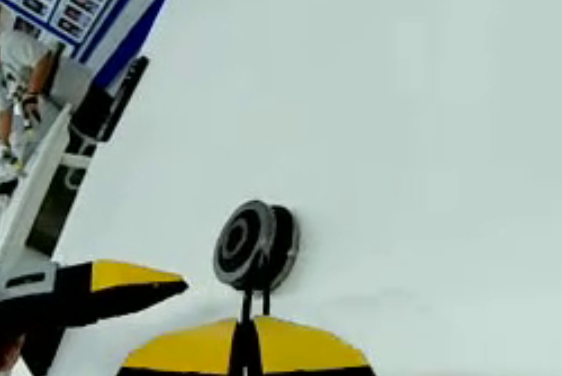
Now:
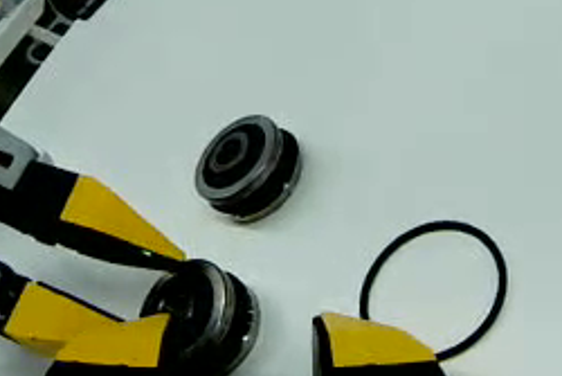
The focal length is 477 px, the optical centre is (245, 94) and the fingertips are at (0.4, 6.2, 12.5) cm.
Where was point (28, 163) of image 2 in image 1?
[55, 271]
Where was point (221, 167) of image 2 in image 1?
[231, 253]
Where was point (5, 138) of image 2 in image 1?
[39, 263]
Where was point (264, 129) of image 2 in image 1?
[257, 211]
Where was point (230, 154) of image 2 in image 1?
[235, 240]
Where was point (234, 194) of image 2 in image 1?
[246, 273]
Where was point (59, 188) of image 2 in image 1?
[84, 276]
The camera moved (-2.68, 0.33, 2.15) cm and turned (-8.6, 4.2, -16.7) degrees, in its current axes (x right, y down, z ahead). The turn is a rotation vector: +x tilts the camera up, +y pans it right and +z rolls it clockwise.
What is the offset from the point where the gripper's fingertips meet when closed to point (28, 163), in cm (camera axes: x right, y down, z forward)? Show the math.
Match in image 1: (55, 271)
Lens distortion: too large to triangulate
Depth ≈ 16.6 cm
Right of the camera ≈ -8.2 cm
Down from the camera ≈ 2.6 cm
Offset = (right, down, depth) - fingertips = (-8.2, 2.6, 16.6) - (0.4, 6.2, 12.5) = (-8.6, -3.6, 4.1) cm
Between the fingers? no
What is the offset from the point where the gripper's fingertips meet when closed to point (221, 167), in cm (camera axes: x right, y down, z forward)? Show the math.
Match in image 1: (231, 253)
Lens distortion: small
Corrected for the turn = (231, 253) rotated by (8.6, -4.2, 16.7) degrees = (164, 163)
Disparity in x = 164 - 221 = -57 px
Pixels from centre = 164 - 245 = -81 px
Depth = (focal length · move right - pixels from centre · move ahead) / disparity = (477 · (-2.68) - (-81) · 2.15) / (-57) = (-1278.36 - (-174.15)) / (-57) = -1104.21 / (-57) = 19.4 cm
Right of the camera = (x - centre x) · depth / focal length = (221 - 245) · 19.4 / 477 = -1.0 cm
Down from the camera = (y - centre y) · depth / focal length = (167 - 94) · 19.4 / 477 = 3.0 cm
Offset = (right, down, depth) - fingertips = (-1.0, 3.0, 19.4) - (0.4, 6.2, 12.5) = (-1.4, -3.2, 6.9) cm
Between the fingers? no
